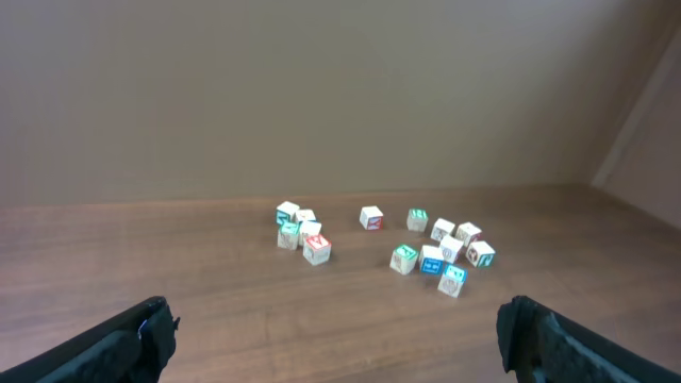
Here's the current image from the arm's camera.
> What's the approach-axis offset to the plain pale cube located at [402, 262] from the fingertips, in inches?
About 13.5 in along the axis.
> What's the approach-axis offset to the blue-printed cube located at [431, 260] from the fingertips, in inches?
About 13.7 in along the axis.
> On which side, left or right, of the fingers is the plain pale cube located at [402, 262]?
Right, as far as I can tell.
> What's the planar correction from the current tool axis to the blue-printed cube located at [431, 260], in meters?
Move 0.135 m right and 0.246 m down.
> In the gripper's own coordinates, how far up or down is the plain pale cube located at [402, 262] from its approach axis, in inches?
Go 9.7 in down.
